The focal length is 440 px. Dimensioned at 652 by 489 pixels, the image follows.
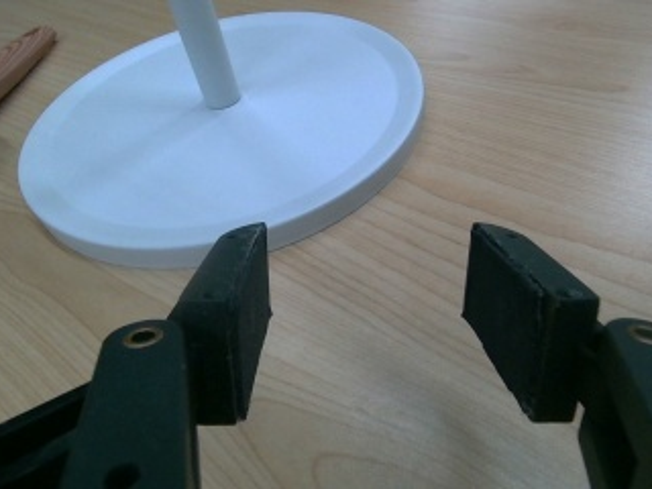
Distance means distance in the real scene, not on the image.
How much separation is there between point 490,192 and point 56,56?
327 millimetres

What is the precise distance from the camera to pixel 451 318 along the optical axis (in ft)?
0.475

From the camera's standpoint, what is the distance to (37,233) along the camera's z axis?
20.3 centimetres

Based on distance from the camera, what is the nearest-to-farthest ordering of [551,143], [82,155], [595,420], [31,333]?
[595,420], [31,333], [551,143], [82,155]

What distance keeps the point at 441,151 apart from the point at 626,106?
0.093 meters

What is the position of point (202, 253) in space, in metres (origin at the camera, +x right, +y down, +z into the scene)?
(-0.046, 0.003, 0.170)

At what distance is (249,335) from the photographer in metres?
0.082

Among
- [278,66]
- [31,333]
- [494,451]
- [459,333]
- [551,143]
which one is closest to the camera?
[494,451]

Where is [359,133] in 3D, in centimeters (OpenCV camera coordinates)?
(1.5, -5.0, 20.1)

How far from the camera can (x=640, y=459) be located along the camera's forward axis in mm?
53

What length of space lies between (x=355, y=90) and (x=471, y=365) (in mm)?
150

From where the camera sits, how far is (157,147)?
21.7 centimetres

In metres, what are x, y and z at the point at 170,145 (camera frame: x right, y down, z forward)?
(-0.075, -0.048, 0.216)

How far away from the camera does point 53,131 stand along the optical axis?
0.782 ft

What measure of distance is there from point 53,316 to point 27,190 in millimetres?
71

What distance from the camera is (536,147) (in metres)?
0.194

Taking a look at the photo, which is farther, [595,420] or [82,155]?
[82,155]

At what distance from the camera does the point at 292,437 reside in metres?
0.128

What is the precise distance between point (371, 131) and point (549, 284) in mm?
141

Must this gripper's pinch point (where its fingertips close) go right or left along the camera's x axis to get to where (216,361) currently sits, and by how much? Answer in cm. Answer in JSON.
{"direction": "left", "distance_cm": 3.1}

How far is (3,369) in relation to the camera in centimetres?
15.8

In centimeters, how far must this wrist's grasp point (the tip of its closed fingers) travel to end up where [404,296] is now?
4.5

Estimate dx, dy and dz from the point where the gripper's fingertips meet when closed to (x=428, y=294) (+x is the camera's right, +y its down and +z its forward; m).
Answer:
(0.022, 0.011, 0.040)

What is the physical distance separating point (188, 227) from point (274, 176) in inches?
1.62

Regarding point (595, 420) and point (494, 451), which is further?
point (494, 451)

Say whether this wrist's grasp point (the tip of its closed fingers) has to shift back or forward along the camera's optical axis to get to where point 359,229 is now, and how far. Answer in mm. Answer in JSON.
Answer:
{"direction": "forward", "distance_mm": 65}

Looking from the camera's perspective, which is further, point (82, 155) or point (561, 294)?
point (82, 155)
